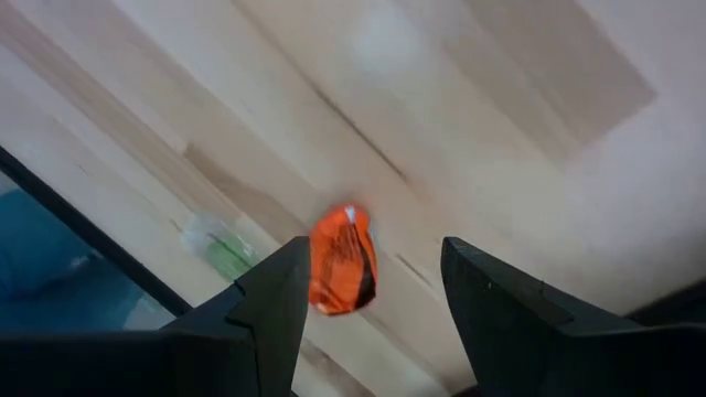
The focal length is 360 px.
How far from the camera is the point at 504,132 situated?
154 millimetres

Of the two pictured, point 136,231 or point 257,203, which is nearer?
point 257,203

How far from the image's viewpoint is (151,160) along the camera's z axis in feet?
0.683

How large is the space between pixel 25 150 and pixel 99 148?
0.062 metres

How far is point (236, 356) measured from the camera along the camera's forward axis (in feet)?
0.176

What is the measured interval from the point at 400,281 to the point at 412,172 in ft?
0.214

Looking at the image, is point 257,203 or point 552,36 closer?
point 552,36

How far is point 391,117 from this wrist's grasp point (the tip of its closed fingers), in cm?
7.7

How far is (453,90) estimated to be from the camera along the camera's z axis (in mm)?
152

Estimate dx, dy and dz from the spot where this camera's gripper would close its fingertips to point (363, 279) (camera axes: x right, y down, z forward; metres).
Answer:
(-0.005, 0.024, 0.079)

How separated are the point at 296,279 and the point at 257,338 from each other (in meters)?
0.025

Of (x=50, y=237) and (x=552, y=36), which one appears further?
(x=50, y=237)

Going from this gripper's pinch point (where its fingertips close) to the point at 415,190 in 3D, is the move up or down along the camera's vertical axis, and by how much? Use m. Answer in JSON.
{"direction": "up", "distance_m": 0.022}

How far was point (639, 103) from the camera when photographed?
0.137 metres

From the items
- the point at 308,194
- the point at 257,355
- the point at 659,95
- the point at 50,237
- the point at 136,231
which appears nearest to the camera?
the point at 257,355

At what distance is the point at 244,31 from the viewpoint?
0.163 m

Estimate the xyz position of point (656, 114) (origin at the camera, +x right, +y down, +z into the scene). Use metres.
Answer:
(0.118, -0.032, 0.137)

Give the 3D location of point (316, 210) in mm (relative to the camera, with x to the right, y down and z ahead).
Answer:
(-19, 6, 194)

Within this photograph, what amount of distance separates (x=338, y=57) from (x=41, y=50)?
0.170 m

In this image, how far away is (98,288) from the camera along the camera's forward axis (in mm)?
267

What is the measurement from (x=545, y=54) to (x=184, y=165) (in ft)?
0.612

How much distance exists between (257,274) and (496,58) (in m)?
0.124

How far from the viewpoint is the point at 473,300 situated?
84 millimetres

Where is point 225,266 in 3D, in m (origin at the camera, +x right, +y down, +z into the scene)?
(-0.080, 0.043, 0.228)

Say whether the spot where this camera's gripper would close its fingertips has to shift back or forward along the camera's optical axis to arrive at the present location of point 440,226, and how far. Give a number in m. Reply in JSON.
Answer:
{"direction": "forward", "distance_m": 0.070}

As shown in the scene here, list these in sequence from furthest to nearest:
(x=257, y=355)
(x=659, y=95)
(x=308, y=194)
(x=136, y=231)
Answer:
(x=136, y=231) → (x=308, y=194) → (x=659, y=95) → (x=257, y=355)

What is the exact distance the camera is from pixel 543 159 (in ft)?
0.506
